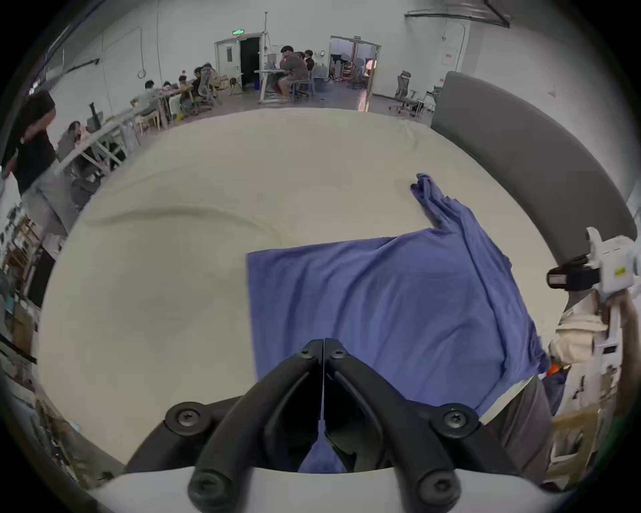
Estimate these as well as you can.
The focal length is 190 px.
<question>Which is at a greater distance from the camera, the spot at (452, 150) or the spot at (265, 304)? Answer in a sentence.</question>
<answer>Of the spot at (452, 150) and the spot at (265, 304), the camera is farther from the spot at (452, 150).</answer>
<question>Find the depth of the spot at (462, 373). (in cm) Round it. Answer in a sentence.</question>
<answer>Along the camera's viewing axis, the spot at (462, 373) is 20 centimeters out.</answer>
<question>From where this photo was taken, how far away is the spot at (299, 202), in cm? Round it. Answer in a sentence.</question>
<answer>Along the camera's viewing axis, the spot at (299, 202) is 38 centimeters out.</answer>
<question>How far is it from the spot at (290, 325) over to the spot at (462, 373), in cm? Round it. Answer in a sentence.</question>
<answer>Taking depth into account, the spot at (290, 325) and the spot at (462, 373) are 27 centimeters apart.</answer>
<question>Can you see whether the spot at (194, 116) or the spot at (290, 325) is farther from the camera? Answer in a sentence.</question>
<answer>From the camera's viewpoint, the farther of the spot at (194, 116) and the spot at (290, 325) is the spot at (194, 116).</answer>
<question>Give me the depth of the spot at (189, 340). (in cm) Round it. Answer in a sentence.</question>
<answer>The distance between the lens and the spot at (189, 340) is 21 centimeters.</answer>
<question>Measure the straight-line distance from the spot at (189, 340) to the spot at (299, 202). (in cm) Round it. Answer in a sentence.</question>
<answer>The actual distance between the spot at (189, 340) and the spot at (299, 202) is close to 32 centimeters.</answer>
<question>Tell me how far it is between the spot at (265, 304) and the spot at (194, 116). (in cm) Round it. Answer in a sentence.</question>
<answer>Between the spot at (265, 304) and the spot at (194, 116), the distance is 471 centimeters.</answer>
